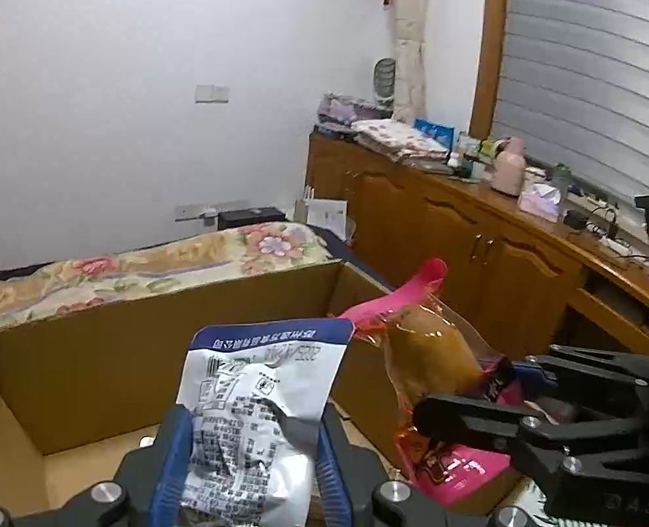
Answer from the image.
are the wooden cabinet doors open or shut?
the cabinet doors are shut.

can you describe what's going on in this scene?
two black grippers are holding packaged items near a cardboard box, one a white and blue packet covered in printed text and the other a clear and pink package with something brown inside. behind them there's a floral fabric and a long wooden cabinet with assorted household things on top. the wall is plain white and there's a window covering on the right.

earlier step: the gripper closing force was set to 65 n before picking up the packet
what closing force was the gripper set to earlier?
65 n

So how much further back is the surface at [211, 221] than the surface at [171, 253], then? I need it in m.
My estimate is 0.96 m.

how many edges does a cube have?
12 edges

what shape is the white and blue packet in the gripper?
it's roughly rectangular and fairly flat.

